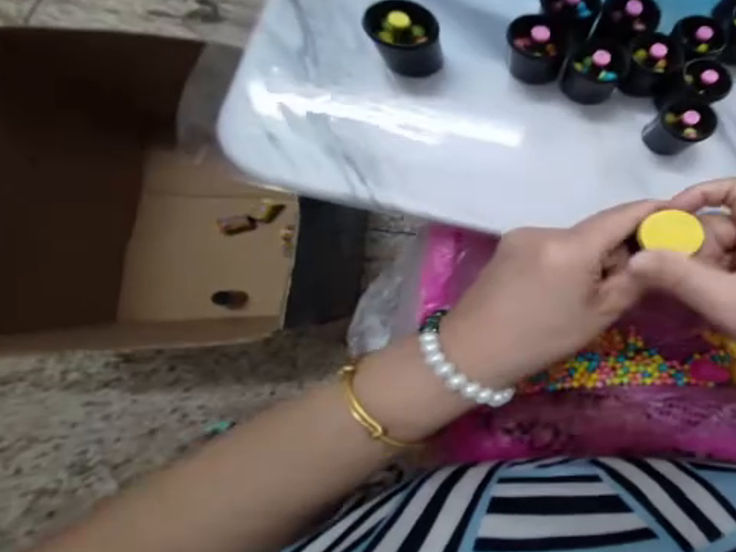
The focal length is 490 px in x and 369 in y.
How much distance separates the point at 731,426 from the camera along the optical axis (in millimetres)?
300

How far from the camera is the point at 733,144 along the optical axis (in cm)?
23.0

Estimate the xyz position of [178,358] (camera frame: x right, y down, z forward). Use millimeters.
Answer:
(-264, 163, 1108)

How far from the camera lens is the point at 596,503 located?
0.222 meters

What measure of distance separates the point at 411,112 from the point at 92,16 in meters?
1.067

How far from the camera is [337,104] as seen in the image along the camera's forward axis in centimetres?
27.4

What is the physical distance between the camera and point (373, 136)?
27.1 cm

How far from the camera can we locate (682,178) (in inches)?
9.30

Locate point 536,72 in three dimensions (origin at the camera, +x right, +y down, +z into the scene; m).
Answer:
(0.075, -0.143, 0.249)

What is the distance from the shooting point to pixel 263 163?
0.926 feet

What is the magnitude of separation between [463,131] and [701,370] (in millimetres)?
316

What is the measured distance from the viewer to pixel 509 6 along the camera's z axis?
10.17 inches

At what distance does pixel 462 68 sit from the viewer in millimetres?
261

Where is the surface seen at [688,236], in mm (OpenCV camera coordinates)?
(134, -19, 198)
